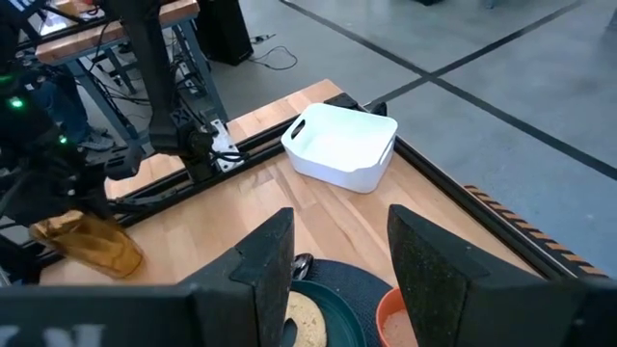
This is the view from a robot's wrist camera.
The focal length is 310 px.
Looking through the camera, pixel 600,38 is about 2.18 m away.
Pixel 316,29 lies at roughly 3.11 m from the camera.
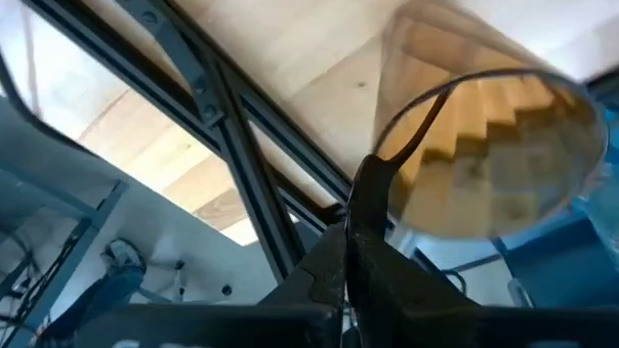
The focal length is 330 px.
Looking through the camera, pixel 245,166 is about 0.26 m away.
Pixel 80,213 lies at roughly 1.48 m from the camera.
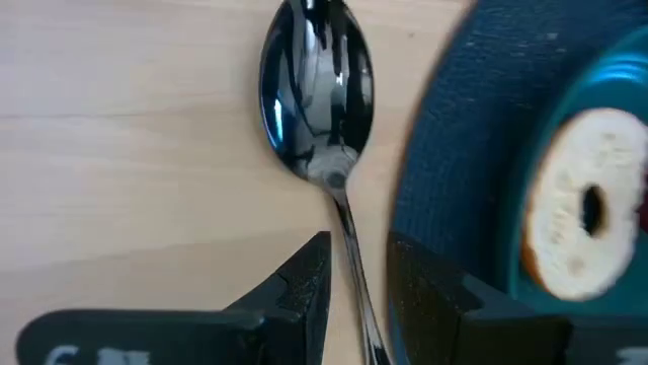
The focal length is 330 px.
Looking through the camera, pixel 175,70 is about 0.12 m away.
The spoon at pixel 318,96 lies at roughly 0.13 m from the camera.
